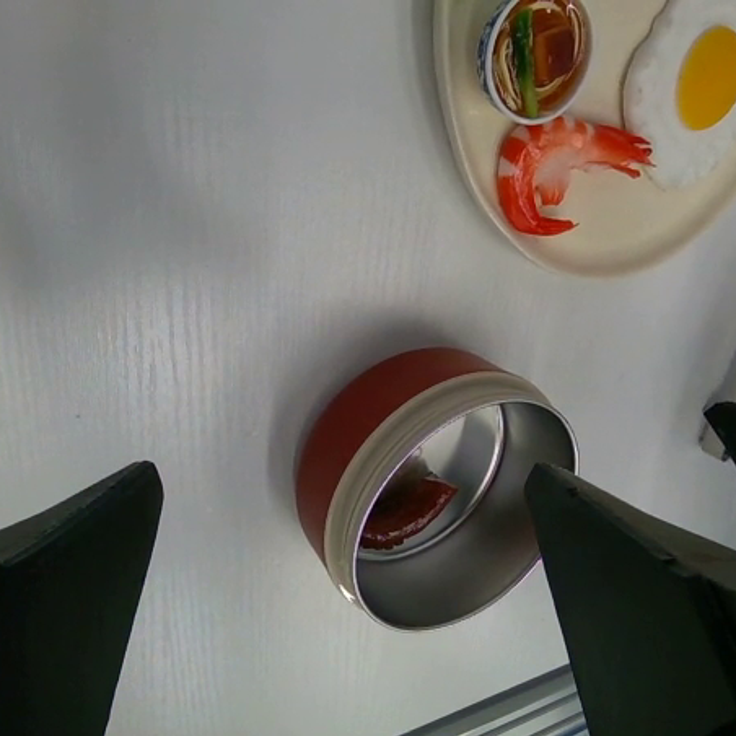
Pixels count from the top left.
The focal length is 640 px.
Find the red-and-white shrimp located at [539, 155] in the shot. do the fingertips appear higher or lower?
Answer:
The fingertips are lower in the shot.
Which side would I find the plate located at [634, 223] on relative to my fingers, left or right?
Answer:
Right.
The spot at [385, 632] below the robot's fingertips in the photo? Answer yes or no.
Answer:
Yes.
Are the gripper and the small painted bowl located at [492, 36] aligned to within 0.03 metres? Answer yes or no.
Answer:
No
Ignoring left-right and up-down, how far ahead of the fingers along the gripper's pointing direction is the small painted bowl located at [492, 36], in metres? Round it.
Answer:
Roughly 0.14 metres ahead of the tips.
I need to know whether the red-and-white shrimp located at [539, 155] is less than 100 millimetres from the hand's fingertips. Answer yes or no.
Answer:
No
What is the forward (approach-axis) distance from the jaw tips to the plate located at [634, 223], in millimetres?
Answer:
About 170 millimetres.
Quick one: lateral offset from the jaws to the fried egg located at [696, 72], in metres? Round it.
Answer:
Best guess: 0.14 metres to the right.
